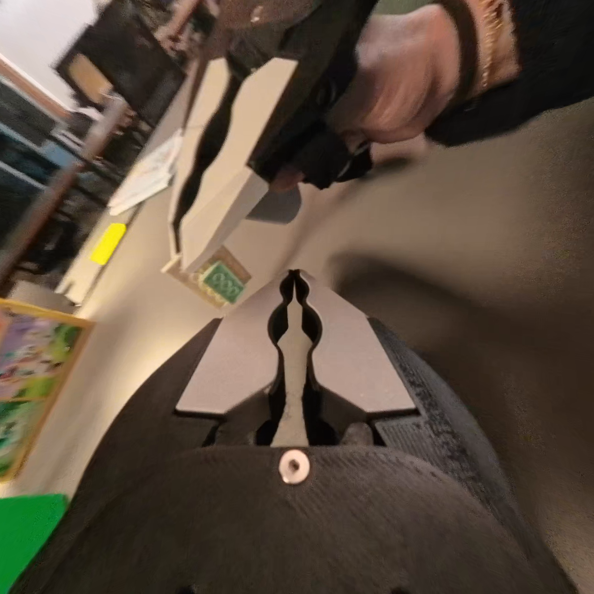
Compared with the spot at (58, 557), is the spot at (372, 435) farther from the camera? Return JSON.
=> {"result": true}
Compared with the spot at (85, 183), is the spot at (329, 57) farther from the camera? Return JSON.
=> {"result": false}
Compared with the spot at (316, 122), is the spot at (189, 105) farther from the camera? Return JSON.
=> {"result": true}
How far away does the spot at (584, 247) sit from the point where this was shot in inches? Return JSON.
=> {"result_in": 4}
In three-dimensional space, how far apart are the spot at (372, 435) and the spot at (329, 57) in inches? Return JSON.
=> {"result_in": 5}
